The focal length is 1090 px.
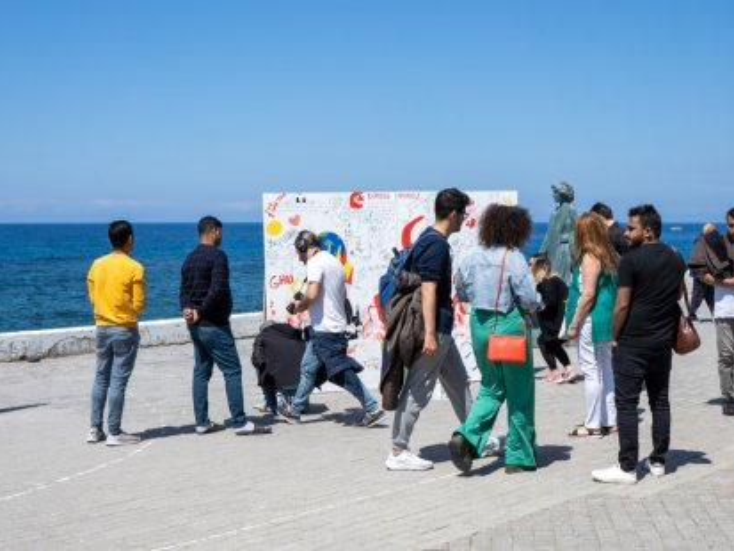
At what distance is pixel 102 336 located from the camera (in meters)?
8.92

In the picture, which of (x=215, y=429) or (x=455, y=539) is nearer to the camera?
(x=455, y=539)

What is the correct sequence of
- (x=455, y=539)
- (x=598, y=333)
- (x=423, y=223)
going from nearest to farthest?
(x=455, y=539), (x=598, y=333), (x=423, y=223)

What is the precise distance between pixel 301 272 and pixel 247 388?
174 centimetres

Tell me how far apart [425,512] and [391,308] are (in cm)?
158

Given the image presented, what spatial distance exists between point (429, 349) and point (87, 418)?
14.2 feet

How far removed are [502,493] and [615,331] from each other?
128cm

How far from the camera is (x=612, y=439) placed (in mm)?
8615

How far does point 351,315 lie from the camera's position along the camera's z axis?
10178 mm

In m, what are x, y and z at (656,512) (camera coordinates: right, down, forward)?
(1.63, 1.34, 6.11)

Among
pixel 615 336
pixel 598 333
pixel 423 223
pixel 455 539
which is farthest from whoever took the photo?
pixel 423 223

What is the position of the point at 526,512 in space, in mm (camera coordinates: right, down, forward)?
(940, 1393, 6375)

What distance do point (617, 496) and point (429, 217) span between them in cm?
529

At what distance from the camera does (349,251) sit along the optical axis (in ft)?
36.7

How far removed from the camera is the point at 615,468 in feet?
23.2

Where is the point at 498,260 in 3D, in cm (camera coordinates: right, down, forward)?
(88, -10, 729)

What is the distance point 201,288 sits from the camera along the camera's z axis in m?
9.00

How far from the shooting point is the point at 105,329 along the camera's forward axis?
890 cm

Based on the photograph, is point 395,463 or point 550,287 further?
point 550,287

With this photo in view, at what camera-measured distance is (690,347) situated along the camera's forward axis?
714 centimetres

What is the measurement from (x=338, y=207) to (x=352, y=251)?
1.57ft

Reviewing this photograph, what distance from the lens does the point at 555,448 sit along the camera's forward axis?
8337 mm
